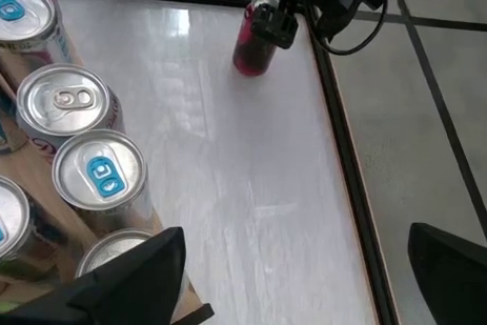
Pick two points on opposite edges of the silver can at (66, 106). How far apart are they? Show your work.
Actual size ≈ 5.9 cm
Edge pixels: (20, 126), (109, 88)
Size in the image = √((109 - 20)² + (126 - 88)²) = 97 px
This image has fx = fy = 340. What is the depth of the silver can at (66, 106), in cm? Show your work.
Distance = focal length × actual size / size in the image = 340 × 5.9 / 97 = 20.7 cm
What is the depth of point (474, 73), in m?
2.11
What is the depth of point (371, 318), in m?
0.50
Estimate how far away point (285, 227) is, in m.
0.52
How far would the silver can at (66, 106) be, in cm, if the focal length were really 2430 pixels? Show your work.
Distance = focal length × actual size / size in the image = 2430 × 5.9 / 97 = 147.8 cm
